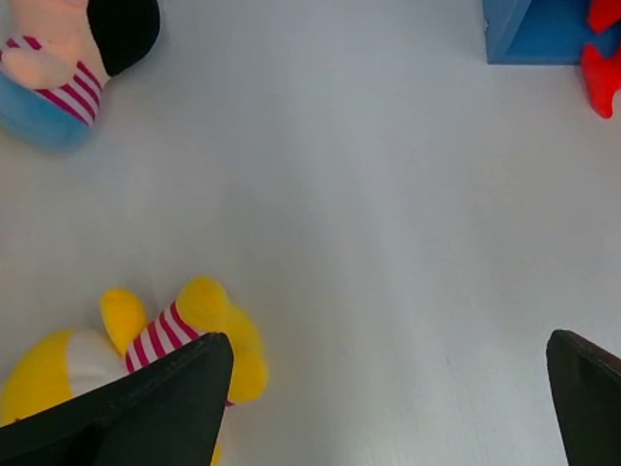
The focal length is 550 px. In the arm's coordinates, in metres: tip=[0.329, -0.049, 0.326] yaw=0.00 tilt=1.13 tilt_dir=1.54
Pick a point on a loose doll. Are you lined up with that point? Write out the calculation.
Loose doll: at (64, 20)
Going straight down, the gripper lands at: (366, 395)
Gap right in the image ≈ -0.221 m
Gap up in the image ≈ 0.255 m
Image right, in the arm's axes = (cos(yaw), sin(yaw)) = (cos(0.00), sin(0.00)) = (1.000, 0.000)
Image up, in the arm's axes = (-sin(yaw), cos(yaw)) = (0.000, 1.000)
Move = gap right × image right + gap up × image up = -0.221 × (1.000, 0.000) + 0.255 × (0.000, 1.000) = (-0.221, 0.255) m
Goal = tip + move = (0.329, -0.049) + (-0.221, 0.255) = (0.108, 0.206) m
Distance to move = √((-0.221)² + 0.255²) = 0.337 m
Lined up (within 0.02 m)? 0.337 ≥ 0.02, so no
